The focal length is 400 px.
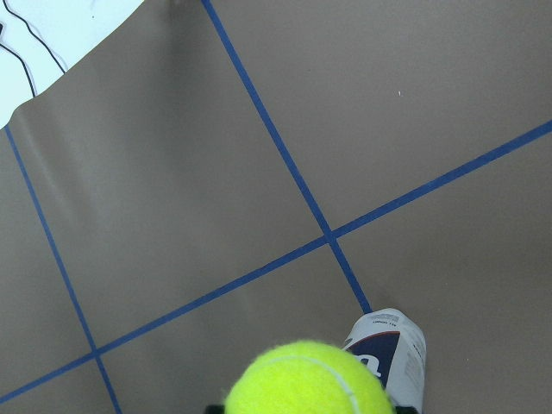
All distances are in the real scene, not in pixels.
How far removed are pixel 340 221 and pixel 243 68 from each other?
22.5cm

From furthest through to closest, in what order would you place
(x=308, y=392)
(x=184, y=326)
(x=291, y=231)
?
(x=184, y=326)
(x=291, y=231)
(x=308, y=392)

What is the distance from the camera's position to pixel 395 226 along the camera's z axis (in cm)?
43.8

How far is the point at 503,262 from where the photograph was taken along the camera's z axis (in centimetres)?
40.1

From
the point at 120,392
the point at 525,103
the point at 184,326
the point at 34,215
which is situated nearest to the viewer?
the point at 525,103

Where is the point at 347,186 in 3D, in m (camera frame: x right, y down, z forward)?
(0.081, -0.022, 0.455)

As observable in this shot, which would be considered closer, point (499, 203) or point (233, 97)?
point (499, 203)

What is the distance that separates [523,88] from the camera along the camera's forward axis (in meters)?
0.393

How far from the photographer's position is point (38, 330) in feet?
2.064

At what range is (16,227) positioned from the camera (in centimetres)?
64.1

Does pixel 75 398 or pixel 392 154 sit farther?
pixel 75 398

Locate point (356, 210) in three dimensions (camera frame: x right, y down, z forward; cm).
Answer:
(9.1, 0.5, 45.2)

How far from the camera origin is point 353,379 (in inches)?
5.81

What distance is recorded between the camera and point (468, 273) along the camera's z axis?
0.413 metres

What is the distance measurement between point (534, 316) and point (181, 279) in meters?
0.408

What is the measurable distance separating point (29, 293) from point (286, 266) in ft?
1.440

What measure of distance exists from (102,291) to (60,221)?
12.8 cm

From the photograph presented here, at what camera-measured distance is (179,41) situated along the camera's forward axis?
52.9cm

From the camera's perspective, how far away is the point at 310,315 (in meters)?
0.473

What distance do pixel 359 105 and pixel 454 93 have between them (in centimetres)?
9.8

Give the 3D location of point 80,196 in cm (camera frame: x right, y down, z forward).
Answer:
(-29.2, -1.4, 59.3)

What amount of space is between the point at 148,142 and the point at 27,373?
43.5cm

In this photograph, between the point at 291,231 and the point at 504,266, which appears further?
the point at 291,231
